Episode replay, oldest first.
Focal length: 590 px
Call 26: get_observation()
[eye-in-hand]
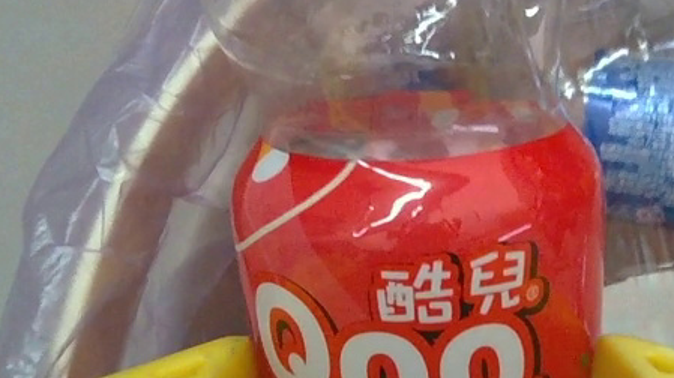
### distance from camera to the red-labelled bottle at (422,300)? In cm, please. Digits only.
7.4

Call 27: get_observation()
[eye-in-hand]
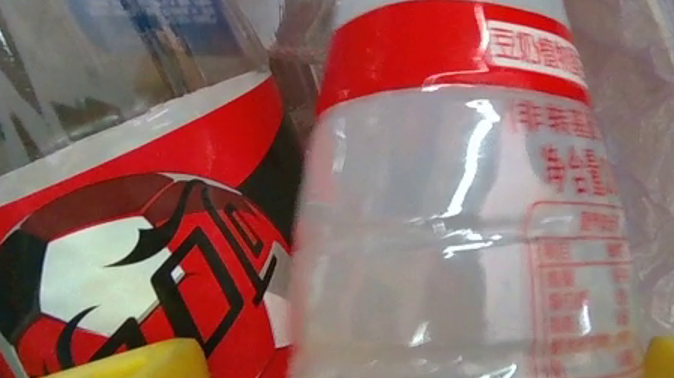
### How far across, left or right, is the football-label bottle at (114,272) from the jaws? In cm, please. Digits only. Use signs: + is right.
-4.9

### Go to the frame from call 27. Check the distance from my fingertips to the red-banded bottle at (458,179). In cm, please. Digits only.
3.5

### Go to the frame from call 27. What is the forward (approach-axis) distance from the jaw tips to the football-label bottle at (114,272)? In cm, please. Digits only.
0.5

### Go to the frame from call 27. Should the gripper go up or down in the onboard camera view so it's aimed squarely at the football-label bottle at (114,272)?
up

